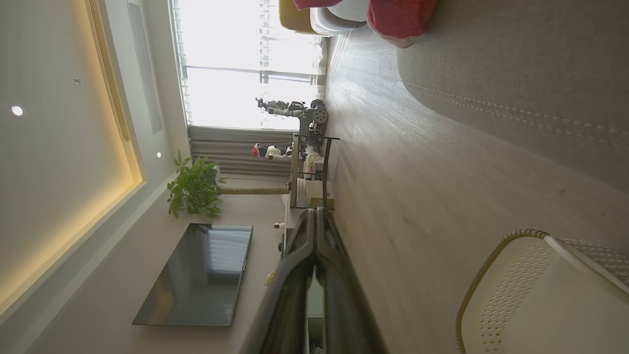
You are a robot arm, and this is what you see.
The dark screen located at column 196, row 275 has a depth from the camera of 7.8 feet.
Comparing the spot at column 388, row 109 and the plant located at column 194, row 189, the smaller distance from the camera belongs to the spot at column 388, row 109.
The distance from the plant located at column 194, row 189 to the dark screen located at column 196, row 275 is 4.4 feet.
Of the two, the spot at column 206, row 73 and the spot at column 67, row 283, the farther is the spot at column 206, row 73.
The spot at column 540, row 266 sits 1.2 feet from the camera.
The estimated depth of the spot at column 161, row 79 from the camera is 12.3 feet.
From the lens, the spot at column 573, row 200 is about 1.4 feet away.
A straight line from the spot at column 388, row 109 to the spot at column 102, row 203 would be 11.7 feet long.
